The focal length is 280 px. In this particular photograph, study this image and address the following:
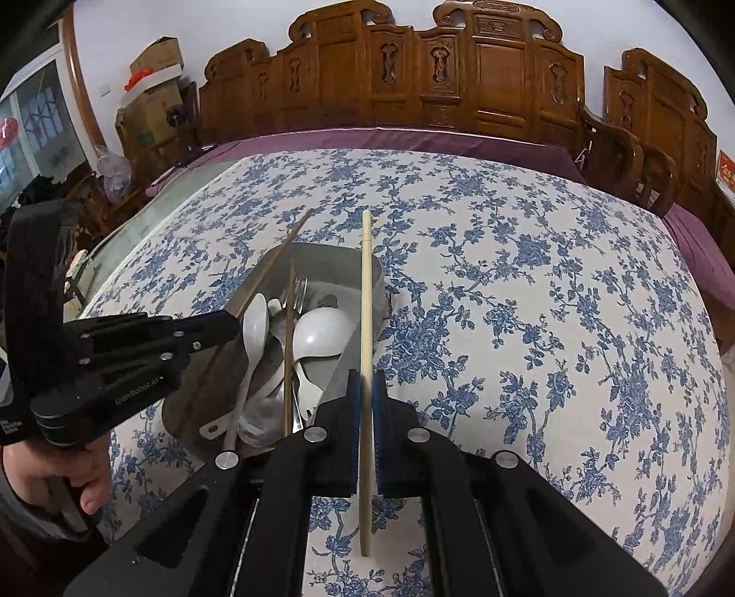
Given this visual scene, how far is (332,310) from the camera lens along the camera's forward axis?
25.1cm

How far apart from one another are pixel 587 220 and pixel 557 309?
22.8 cm

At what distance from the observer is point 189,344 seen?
142mm

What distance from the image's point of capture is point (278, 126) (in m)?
1.204

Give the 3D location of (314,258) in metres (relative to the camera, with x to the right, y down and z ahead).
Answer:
(-0.050, -0.051, 0.271)

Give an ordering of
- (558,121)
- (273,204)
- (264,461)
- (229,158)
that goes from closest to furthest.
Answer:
(264,461), (273,204), (558,121), (229,158)

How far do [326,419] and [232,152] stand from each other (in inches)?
59.39

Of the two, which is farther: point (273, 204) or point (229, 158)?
point (229, 158)

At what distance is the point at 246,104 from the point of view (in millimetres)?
1175

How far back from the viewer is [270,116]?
1.181 meters

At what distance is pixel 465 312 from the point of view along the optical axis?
0.256 m

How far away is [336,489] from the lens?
6.5cm

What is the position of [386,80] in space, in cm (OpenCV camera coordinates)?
(8.4, -96.4, 89.8)

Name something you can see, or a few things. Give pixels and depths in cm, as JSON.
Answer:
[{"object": "pale chopstick", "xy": [366, 294], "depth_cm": 14.6}]

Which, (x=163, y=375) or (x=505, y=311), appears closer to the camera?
(x=163, y=375)

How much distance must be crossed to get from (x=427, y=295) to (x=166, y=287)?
0.367 meters

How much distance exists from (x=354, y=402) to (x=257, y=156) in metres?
0.761

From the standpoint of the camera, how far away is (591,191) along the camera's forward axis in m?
0.388
